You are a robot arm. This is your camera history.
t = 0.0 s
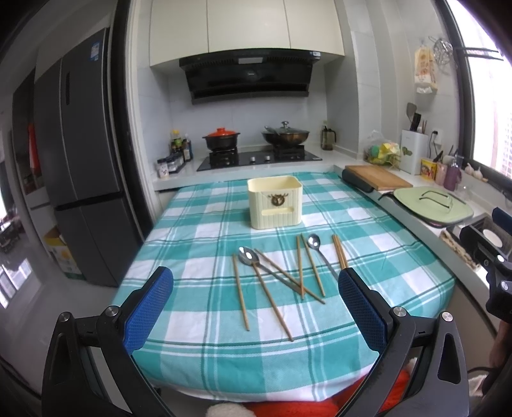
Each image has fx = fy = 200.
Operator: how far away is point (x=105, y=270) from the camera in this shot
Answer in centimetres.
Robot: 118.2 cm
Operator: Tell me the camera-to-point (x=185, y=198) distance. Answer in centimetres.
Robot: 88.3 cm
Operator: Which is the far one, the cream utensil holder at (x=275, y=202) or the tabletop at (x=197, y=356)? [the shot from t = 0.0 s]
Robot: The cream utensil holder
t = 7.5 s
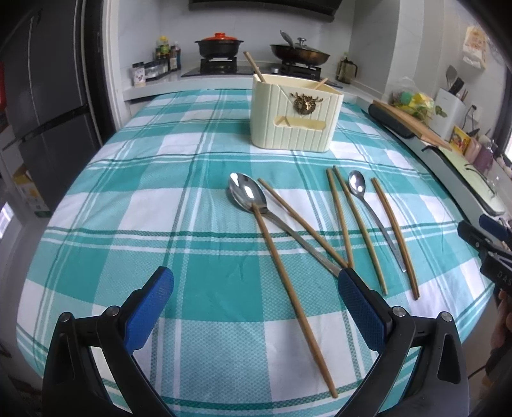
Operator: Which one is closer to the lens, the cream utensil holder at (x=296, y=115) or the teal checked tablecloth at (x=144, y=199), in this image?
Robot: The teal checked tablecloth
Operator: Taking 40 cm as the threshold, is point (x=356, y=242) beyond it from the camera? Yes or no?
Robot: No
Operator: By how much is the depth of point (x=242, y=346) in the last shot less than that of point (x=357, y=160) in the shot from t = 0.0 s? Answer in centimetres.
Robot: 97.4 cm
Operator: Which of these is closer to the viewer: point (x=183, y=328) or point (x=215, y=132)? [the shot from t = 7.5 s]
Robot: Point (x=183, y=328)
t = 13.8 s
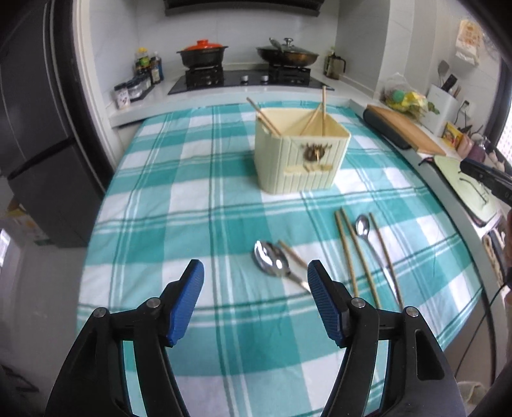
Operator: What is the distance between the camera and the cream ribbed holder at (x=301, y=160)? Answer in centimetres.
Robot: 32.1 cm
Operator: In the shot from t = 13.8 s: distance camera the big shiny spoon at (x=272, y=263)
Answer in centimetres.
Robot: 26.8 cm
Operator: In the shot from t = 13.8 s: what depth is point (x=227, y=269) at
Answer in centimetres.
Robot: 27.7 cm
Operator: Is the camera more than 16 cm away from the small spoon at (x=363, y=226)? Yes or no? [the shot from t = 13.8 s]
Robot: Yes
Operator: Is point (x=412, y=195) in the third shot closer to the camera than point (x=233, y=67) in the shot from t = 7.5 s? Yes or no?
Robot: Yes
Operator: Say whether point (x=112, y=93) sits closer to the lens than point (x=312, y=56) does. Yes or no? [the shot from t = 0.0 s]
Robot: Yes
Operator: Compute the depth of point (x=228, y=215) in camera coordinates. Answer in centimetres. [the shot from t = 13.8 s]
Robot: 34.1 cm
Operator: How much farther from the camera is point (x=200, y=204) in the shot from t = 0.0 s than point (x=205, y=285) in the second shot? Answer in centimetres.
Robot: 63.5 cm
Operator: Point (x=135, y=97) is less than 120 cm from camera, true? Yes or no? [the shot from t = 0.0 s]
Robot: Yes
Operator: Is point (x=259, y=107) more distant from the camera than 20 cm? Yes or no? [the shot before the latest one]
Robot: Yes
